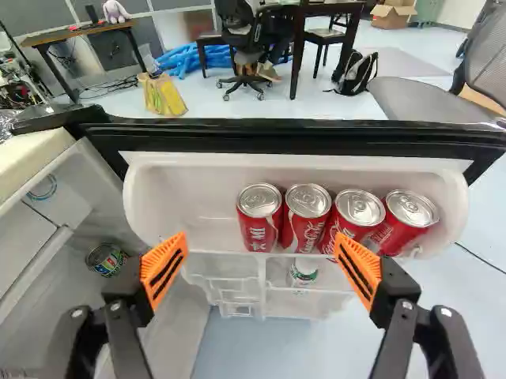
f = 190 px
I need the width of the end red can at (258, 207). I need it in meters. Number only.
0.050

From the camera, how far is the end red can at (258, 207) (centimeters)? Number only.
21.8

